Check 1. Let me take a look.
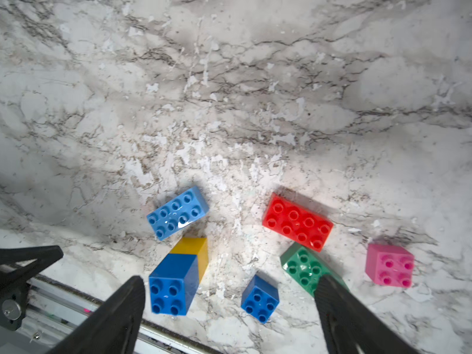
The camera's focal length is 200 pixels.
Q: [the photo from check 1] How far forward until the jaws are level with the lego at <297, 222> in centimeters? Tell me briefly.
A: Approx. 9.9 cm.
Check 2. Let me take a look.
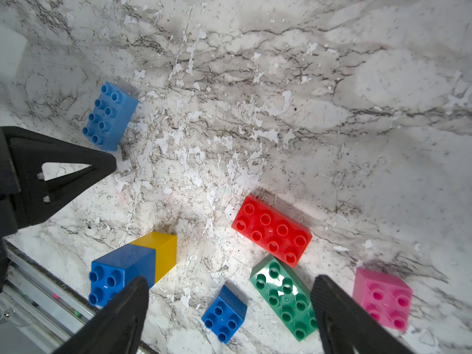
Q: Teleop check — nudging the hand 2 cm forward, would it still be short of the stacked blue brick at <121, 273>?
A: yes
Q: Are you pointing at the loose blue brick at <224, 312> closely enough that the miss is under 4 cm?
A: no
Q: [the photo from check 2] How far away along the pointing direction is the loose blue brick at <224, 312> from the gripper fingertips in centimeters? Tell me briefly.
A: That'd be 5.0 cm.
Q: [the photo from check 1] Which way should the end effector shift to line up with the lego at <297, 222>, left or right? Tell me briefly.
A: Right, as far as I can tell.
